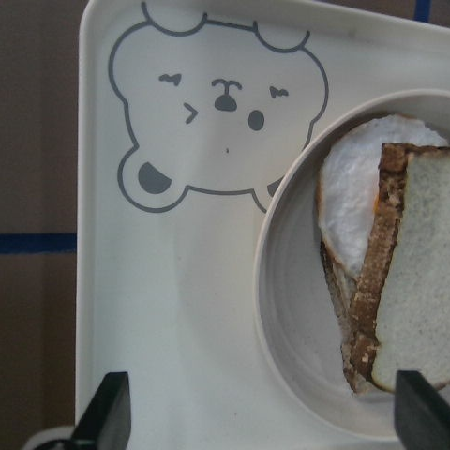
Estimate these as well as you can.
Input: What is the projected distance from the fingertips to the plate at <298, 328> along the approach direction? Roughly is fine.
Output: The remaining forward travel before the fingers are even with the plate at <298, 328> is 9cm.
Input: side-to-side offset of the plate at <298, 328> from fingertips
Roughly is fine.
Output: The horizontal offset in the image from the tool tip to the plate at <298, 328> is 3cm to the right.
